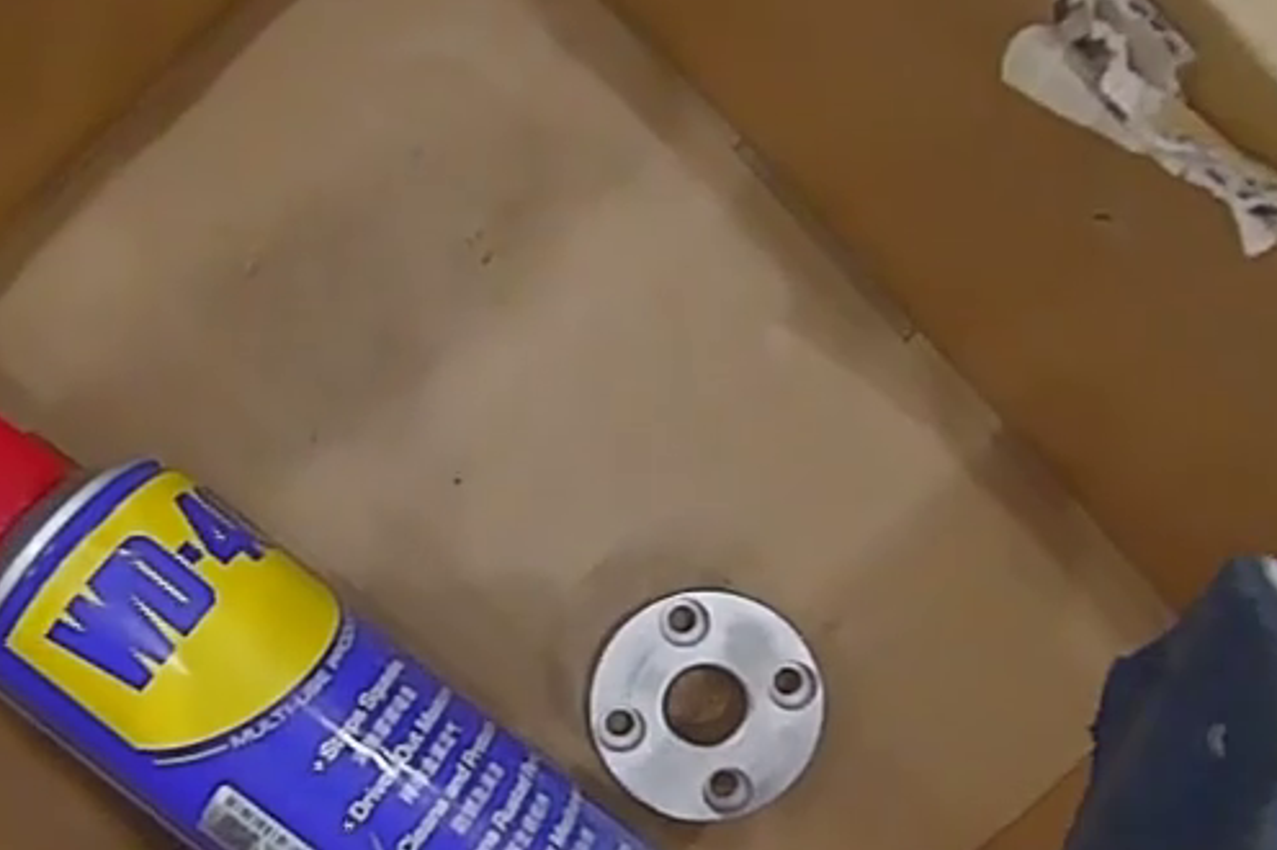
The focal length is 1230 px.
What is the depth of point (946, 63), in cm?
19.9
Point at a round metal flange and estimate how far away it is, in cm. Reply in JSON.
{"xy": [701, 686], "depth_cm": 30.6}
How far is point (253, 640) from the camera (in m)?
0.259
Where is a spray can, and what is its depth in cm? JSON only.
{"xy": [186, 658], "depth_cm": 25.5}
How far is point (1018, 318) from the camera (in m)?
0.257
